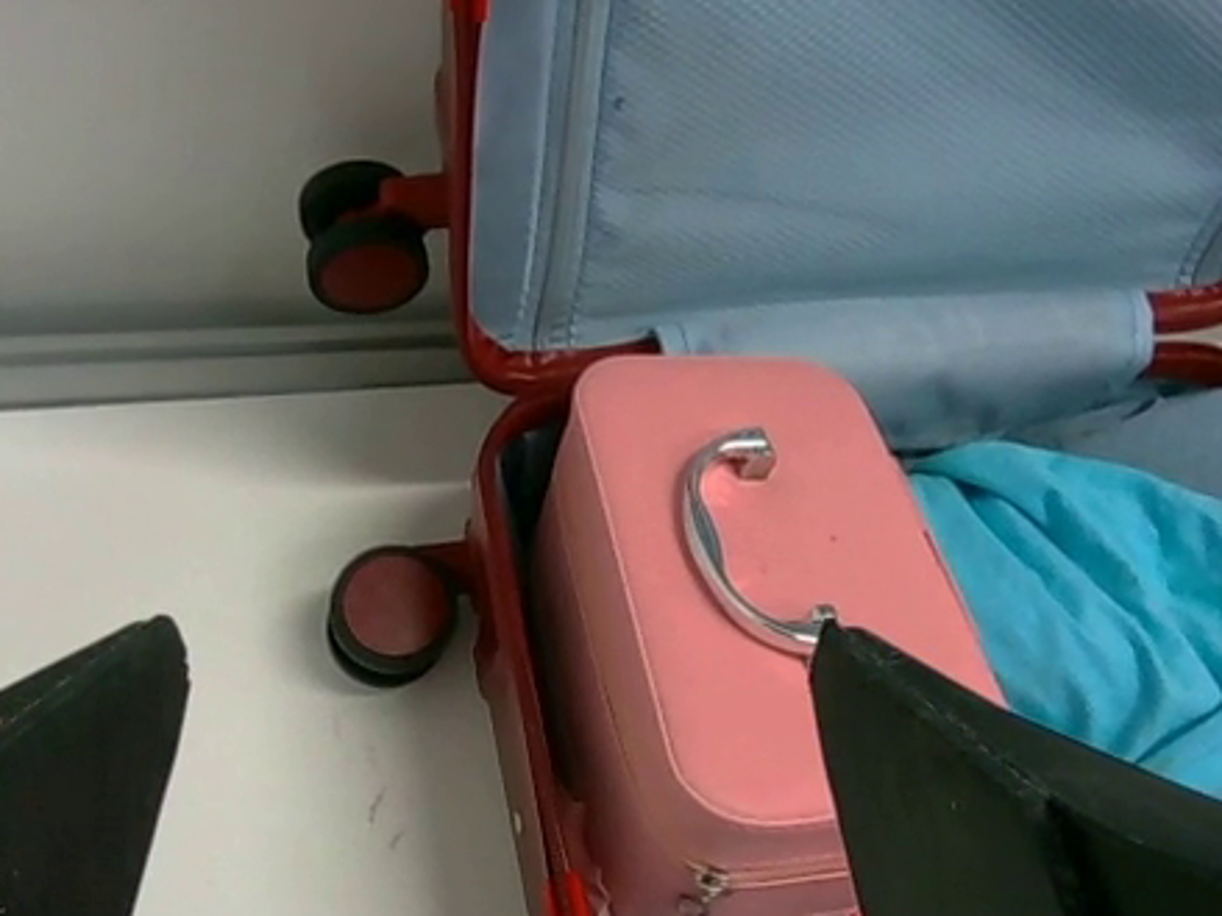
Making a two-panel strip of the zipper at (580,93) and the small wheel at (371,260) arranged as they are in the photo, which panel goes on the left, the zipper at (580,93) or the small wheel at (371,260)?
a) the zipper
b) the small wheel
b
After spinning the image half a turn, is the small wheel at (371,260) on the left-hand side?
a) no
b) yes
a
